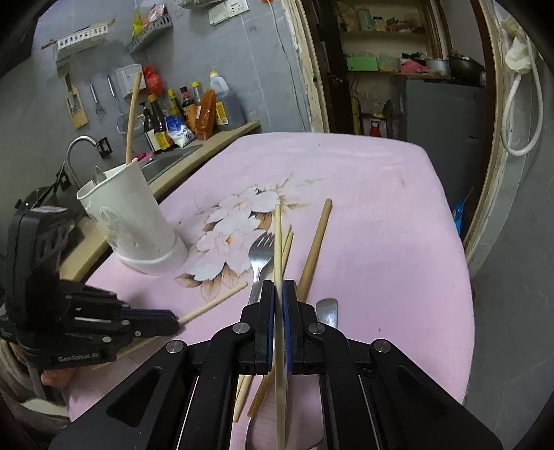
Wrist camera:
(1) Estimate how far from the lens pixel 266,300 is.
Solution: 9.8 cm
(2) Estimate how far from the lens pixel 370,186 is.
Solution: 26.1 cm
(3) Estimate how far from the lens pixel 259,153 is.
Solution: 41.8 cm
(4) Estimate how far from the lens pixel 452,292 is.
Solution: 12.4 cm
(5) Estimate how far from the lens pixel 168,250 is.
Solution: 22.1 cm
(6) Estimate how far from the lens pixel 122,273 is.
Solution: 24.7 cm
